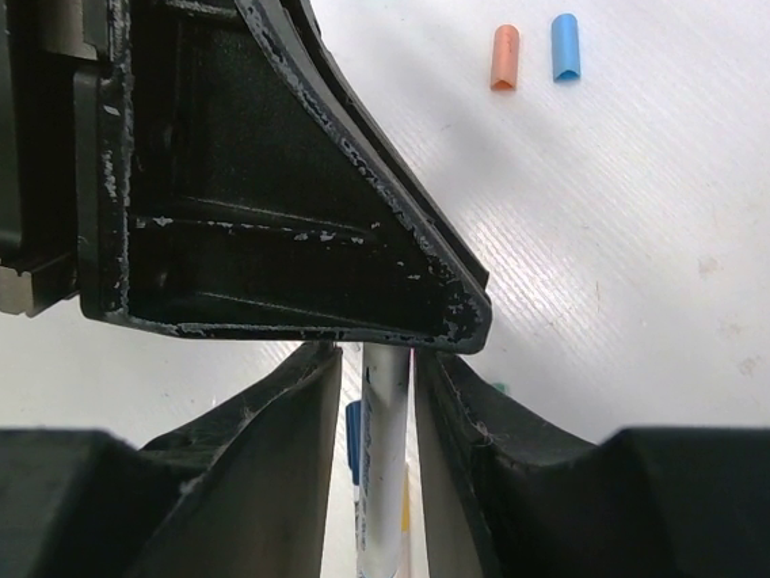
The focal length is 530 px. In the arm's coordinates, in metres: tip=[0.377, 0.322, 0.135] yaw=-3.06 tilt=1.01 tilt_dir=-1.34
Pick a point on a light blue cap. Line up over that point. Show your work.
Light blue cap: at (564, 29)
Spot straight below the gripper: (375, 348)
Offset right in the image ≈ 0.066 m
Offset up in the image ≈ 0.154 m
Image right, in the arm's axes = (cos(yaw), sin(yaw)) = (cos(-3.06), sin(-3.06)) = (-0.997, -0.082)
Image up, in the arm's axes = (-sin(yaw), cos(yaw)) = (0.082, -0.997)
Move = offset right · image right + offset up · image up = 0.066 · (-0.997, -0.082) + 0.154 · (0.082, -0.997) = (-0.053, -0.159) m
Goal = tip + move = (0.377, 0.322) + (-0.053, -0.159) = (0.324, 0.163) m
Length of the move = √((-0.053)² + (-0.159)²) = 0.168 m
Lined up before the move (within 0.02 m)? 0.168 ≥ 0.02, so no
